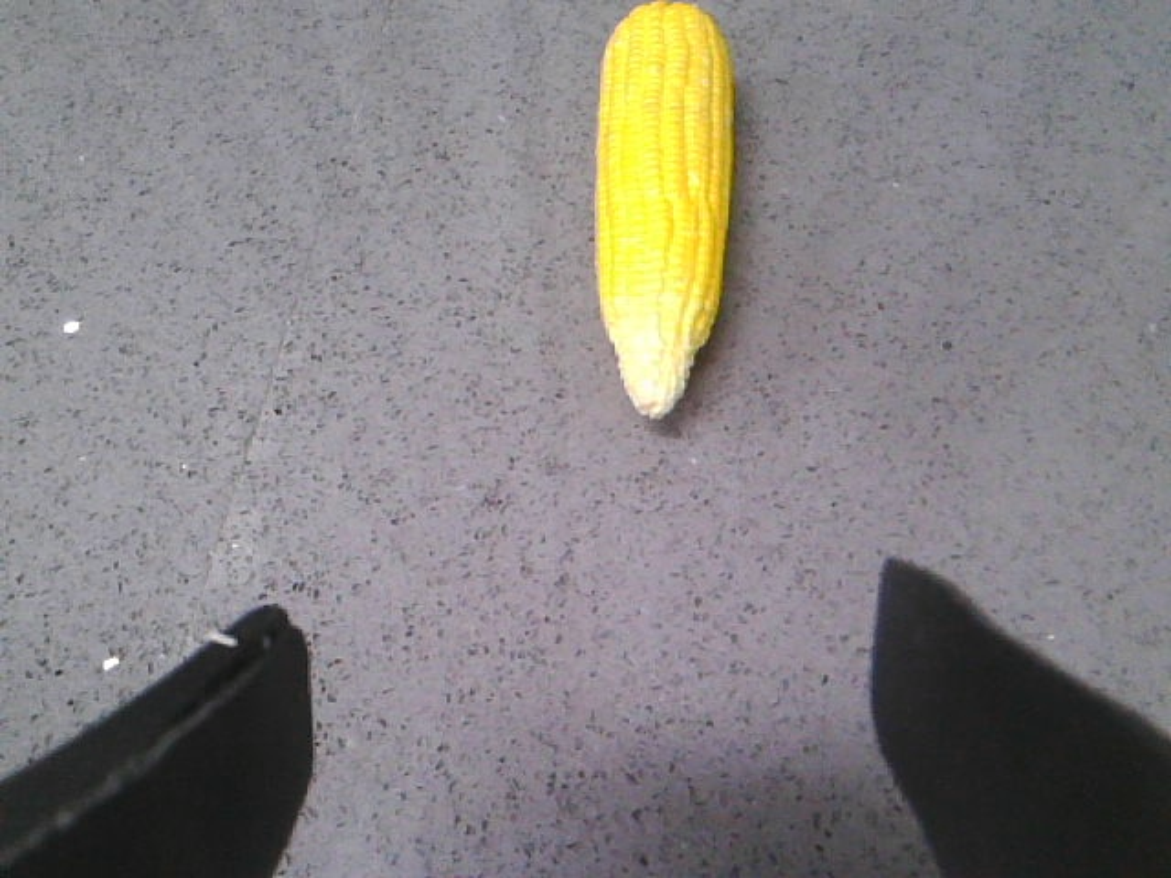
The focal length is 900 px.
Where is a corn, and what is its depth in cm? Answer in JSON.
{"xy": [665, 114], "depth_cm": 32.2}
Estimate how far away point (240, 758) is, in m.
0.095
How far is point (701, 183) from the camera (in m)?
0.309
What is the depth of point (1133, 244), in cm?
34.5
